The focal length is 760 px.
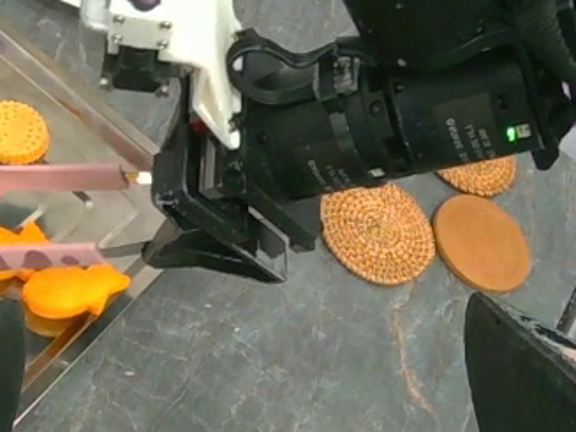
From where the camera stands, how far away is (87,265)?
46.6 centimetres

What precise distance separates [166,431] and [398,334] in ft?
0.625

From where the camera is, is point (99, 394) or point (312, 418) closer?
point (99, 394)

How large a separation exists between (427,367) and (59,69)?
0.344 m

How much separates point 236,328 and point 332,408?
3.20 inches

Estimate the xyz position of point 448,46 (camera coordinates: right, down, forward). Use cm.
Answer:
(5.3, -5.7, 25.7)

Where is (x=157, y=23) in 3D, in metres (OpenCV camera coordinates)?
(-0.042, -0.061, 0.242)

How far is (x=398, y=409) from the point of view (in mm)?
523

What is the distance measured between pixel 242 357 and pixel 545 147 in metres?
0.271

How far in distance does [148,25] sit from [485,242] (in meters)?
0.452

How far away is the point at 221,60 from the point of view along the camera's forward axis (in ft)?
0.936

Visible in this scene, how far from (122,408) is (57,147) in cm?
18.9

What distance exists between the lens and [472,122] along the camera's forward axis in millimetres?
278

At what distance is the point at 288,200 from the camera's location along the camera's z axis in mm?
323

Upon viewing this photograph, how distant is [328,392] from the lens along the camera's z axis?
508 mm

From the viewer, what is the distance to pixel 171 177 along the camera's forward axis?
0.290m

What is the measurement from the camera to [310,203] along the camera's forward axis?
0.345 metres

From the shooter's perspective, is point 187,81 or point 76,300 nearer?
point 187,81

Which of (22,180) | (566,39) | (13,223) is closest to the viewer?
(566,39)

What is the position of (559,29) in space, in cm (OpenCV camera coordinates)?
(8.7, -6.0, 24.9)

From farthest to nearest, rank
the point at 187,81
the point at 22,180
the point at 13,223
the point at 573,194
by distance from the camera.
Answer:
the point at 573,194 → the point at 13,223 → the point at 22,180 → the point at 187,81

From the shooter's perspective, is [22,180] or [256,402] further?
[256,402]

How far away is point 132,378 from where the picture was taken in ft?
1.503
